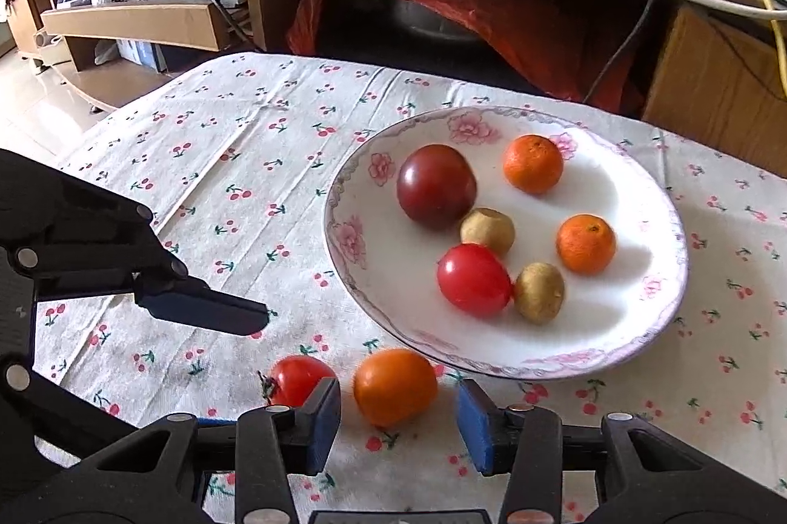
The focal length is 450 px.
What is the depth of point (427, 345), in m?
0.165
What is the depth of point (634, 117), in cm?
40.3
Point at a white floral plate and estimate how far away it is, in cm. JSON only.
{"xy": [385, 259], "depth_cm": 21.6}
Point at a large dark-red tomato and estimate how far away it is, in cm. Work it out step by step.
Position in the image: (435, 185)
Edge pixels: (414, 151), (456, 221)
Apparent size = √((456 - 414)² + (221 - 151)²) = 82 px
Actual size ≈ 4.0 cm
Depth = focal length × actual size / apparent size = 450 × 4.0 / 82 = 22.0 cm
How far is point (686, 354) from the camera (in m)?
0.188
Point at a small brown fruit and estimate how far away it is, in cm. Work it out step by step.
Position in the image: (539, 286)
Edge pixels: (539, 262), (539, 324)
Apparent size = 324 - 262 = 62 px
Actual size ≈ 2.6 cm
Depth = focal length × actual size / apparent size = 450 × 2.6 / 62 = 18.9 cm
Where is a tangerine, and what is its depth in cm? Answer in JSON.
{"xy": [586, 239], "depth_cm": 19.8}
